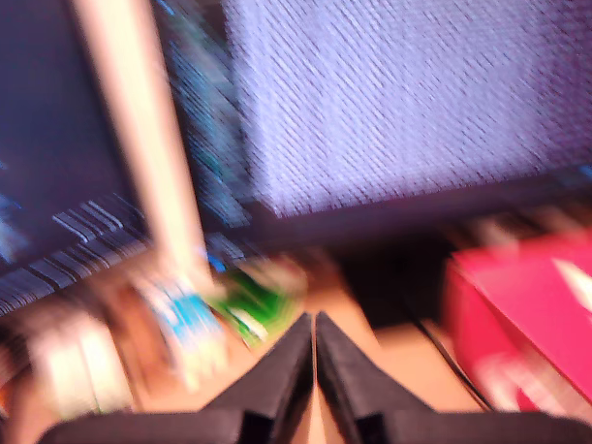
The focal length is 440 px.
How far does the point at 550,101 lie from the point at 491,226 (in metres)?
0.272

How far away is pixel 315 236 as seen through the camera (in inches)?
19.46

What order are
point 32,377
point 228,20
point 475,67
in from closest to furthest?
point 228,20, point 475,67, point 32,377

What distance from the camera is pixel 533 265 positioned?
1.471 feet

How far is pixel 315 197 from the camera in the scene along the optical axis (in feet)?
1.551

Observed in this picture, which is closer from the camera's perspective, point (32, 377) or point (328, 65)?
point (328, 65)

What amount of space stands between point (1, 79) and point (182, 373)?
0.342 metres

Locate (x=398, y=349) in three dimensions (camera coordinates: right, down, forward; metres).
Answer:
(0.121, 0.151, 0.513)

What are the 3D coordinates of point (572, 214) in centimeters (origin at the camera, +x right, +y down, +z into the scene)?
(44.1, -1.2, 69.9)

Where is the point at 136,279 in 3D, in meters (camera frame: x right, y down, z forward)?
(-0.202, 0.073, 0.557)

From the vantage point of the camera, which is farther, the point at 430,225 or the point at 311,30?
the point at 430,225

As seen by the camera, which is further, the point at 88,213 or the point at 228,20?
the point at 88,213

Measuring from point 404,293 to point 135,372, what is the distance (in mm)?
348

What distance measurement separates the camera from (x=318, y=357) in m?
0.113

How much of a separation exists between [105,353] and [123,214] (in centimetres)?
15.2

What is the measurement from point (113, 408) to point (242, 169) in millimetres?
267

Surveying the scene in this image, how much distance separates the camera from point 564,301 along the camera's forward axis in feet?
1.319

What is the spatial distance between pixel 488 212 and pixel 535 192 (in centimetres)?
6.2

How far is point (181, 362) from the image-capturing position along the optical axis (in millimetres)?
497

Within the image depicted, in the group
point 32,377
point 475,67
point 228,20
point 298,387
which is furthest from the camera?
point 32,377

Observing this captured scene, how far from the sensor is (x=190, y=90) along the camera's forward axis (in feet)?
1.297

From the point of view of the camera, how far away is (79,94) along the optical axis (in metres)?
0.404

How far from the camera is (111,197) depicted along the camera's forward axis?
1.533 ft
